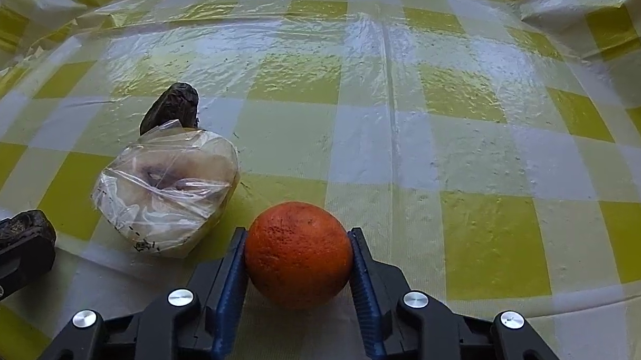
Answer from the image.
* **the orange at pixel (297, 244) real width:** 3.4 centimetres
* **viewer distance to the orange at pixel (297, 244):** 9.7 centimetres
